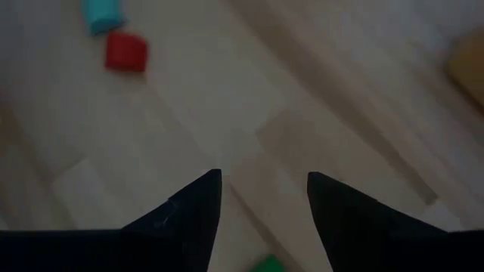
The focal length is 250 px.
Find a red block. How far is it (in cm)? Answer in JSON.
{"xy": [126, 46], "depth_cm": 23.0}
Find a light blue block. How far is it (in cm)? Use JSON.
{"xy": [103, 14], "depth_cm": 23.6}
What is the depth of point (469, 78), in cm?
21.6
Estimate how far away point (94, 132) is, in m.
0.238
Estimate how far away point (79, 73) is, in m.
0.247
